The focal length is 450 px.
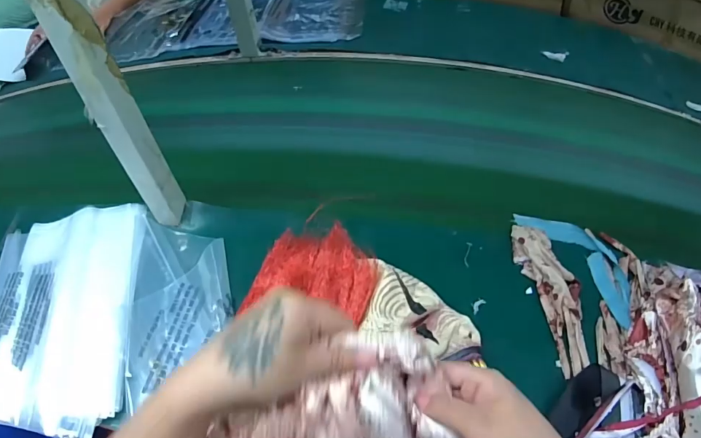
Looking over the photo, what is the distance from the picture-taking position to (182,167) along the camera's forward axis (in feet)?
2.550

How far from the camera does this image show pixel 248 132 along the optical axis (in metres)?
0.789

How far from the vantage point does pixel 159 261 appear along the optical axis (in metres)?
0.582

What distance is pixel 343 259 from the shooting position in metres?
0.488

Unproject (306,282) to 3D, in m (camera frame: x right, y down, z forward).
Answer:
(-0.047, 0.068, 0.477)

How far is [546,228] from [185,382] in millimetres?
515

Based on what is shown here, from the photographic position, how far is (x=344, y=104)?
0.793 metres

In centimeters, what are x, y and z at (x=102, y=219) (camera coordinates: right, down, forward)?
(-37.7, -1.1, 61.6)

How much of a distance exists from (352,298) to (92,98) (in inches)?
14.30

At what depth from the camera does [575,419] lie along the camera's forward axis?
420mm

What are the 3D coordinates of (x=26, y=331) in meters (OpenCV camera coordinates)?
(-0.471, 0.146, 0.516)

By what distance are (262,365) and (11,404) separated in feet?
1.541

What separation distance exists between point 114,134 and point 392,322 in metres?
0.385

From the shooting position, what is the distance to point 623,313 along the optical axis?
1.636 ft

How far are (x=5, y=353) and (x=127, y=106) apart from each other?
408mm

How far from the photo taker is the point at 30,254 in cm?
59.0

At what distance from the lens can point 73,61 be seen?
383 millimetres
